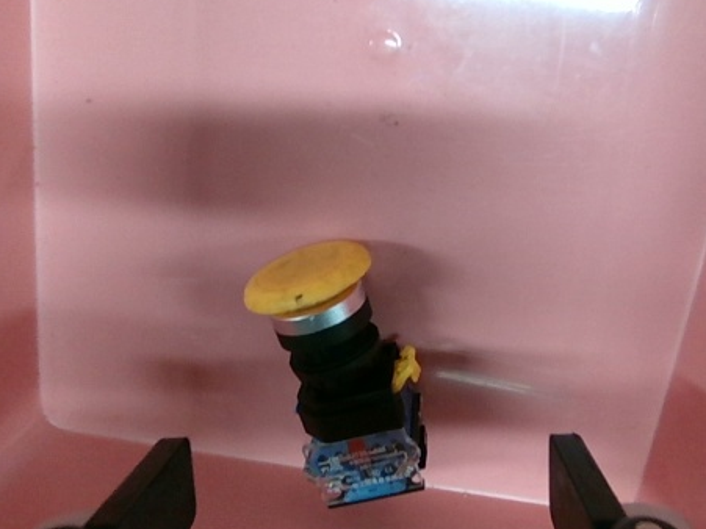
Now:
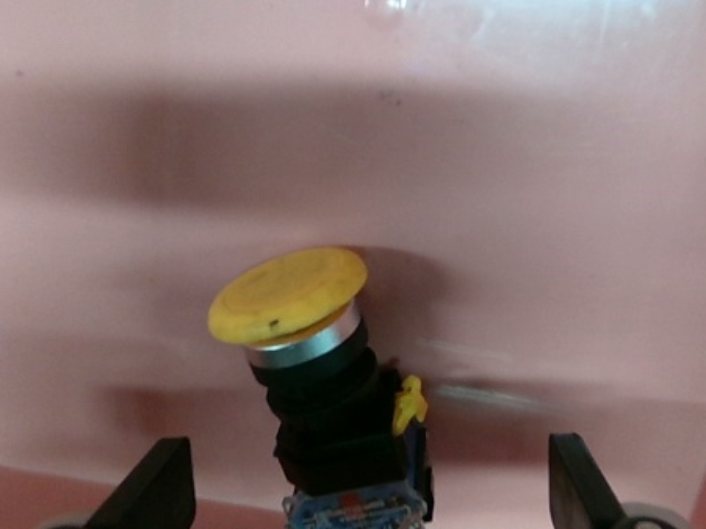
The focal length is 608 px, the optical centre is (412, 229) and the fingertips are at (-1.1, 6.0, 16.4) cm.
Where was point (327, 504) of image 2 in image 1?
[339, 450]
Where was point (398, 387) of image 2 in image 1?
[397, 356]
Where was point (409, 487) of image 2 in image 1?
[405, 435]
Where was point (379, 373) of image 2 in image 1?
[381, 345]
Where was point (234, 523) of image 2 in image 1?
[260, 476]
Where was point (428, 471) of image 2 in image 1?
[422, 428]
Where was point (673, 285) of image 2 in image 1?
[623, 273]
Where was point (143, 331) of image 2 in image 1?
[186, 310]
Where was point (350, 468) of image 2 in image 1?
[358, 417]
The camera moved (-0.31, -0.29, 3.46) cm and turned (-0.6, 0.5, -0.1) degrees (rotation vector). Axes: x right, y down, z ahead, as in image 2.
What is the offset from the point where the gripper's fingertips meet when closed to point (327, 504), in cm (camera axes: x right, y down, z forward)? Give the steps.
Same point in image 1: (339, 450)
Lens distortion: small
With the camera's turn undone = (339, 450) rotated by (0.6, -0.5, 0.1) degrees = (334, 443)
Shift in y = 443 - 504 = -61 px
Pixels from centre = 443 - 229 = 214 px
Depth = (focal length * move down - pixels from centre * move ahead) / shift = (608 * (-0.29) - 214 * 3.46) / (-61) = (-176.32 - 740.44) / (-61) = -916.76 / (-61) = 15.0 cm
Right of the camera = (x - centre x) * depth / focal length = (327 - 412) * 15.0 / 608 = -2.1 cm
Down from the camera = (y - centre y) * depth / focal length = (504 - 229) * 15.0 / 608 = 6.8 cm
Offset = (right, down, depth) - fingertips = (-2.1, 6.8, 15.0) - (-1.1, 6.0, 16.4) = (-1.0, 0.8, -1.4) cm
Between the fingers? yes
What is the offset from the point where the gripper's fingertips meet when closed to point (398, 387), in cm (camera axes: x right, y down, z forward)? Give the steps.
Same point in image 1: (397, 356)
Lens distortion: small
With the camera's turn undone = (397, 356) rotated by (0.6, -0.5, 0.1) degrees = (392, 349)
Shift in y = 349 - 387 = -38 px
Pixels from centre = 349 - 229 = 120 px
Depth = (focal length * move down - pixels from centre * move ahead) / shift = (608 * (-0.29) - 120 * 3.46) / (-38) = (-176.32 - 415.2) / (-38) = -591.52 / (-38) = 15.6 cm
Right of the camera = (x - centre x) * depth / focal length = (398 - 412) * 15.6 / 608 = -0.4 cm
Down from the camera = (y - centre y) * depth / focal length = (387 - 229) * 15.6 / 608 = 4.1 cm
Offset = (right, down, depth) - fingertips = (-0.4, 4.1, 15.6) - (-1.1, 6.0, 16.4) = (0.7, -1.9, -0.8) cm
Between the fingers? no
